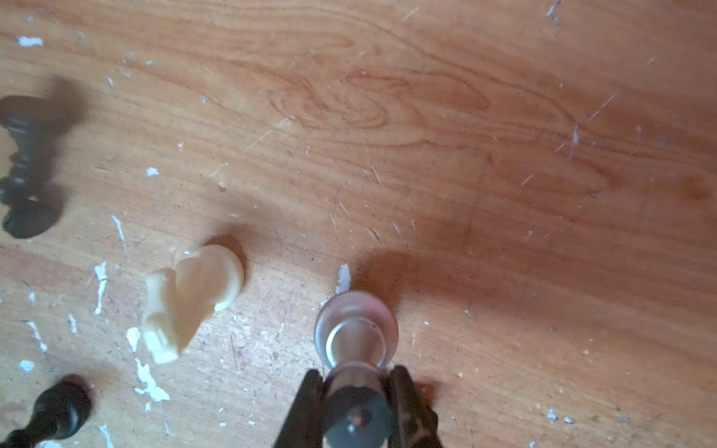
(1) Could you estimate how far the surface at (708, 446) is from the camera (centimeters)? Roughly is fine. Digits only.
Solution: 14
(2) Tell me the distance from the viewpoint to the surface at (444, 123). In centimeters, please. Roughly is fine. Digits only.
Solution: 13
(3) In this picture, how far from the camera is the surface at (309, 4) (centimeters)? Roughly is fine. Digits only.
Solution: 12
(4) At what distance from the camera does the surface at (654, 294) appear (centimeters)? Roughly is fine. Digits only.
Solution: 13
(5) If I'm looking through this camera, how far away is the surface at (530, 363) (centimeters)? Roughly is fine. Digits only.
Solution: 14
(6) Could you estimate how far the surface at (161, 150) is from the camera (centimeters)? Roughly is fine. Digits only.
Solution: 14
